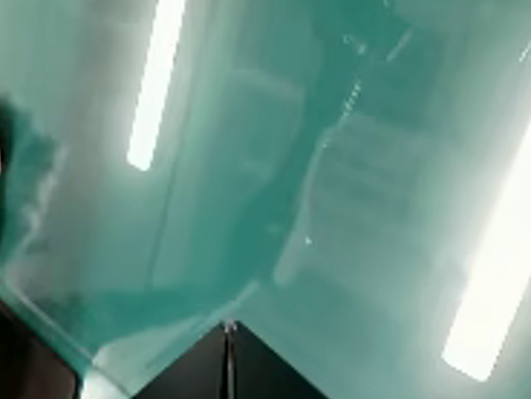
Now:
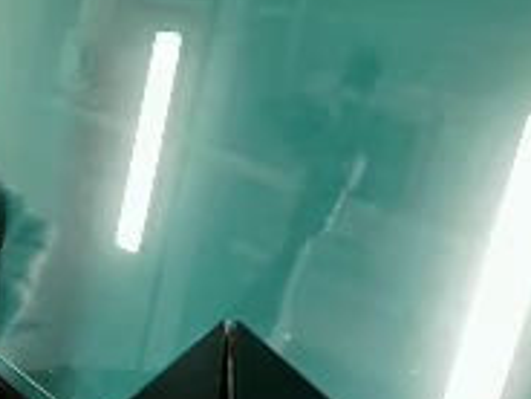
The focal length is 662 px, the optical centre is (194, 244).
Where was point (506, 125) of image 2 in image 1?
out of view
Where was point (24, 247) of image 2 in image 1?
[32, 168]
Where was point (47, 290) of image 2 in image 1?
[56, 216]
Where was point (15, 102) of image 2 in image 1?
[20, 8]
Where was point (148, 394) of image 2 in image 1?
on the gripper
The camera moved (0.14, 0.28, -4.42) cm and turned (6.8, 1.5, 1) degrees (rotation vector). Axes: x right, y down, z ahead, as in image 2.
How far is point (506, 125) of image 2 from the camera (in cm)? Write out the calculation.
In image 1: out of view, so can't triangulate
Depth ≈ 33.9 cm
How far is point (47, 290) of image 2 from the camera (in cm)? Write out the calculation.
In image 1: (56, 216)
Lens distortion: small
Corrected for the turn = (56, 216) rotated by (-6.8, -1.5, -1) degrees = (38, 297)
Disparity in x = 38 − 47 = -9 px, too small to triangulate
Depth ≈ 63.3 cm
